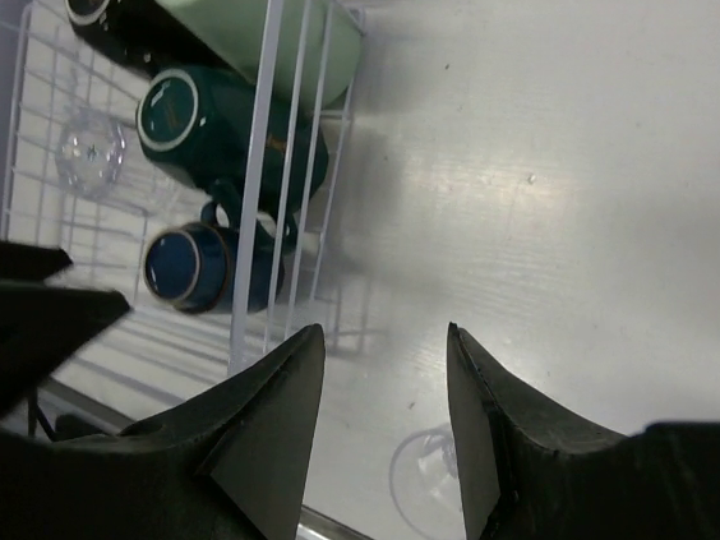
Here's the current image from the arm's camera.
The green mug @ <193, 116> is located 20.4cm from the end effector's fingertips.
Moving straight along its axis, the tool tip reaches the level of the dark cup @ <114, 14> after 25.0cm.
Projected onto the approach axis, the distance from the fingertips to the mint green tumbler @ <221, 5> comes to 20.5cm.
Relative to the jaws, the side-to-side position of the mint green tumbler @ <221, 5> is 9.4cm to the left.
To reach the dark cup @ <114, 14>, the hand has to go left.
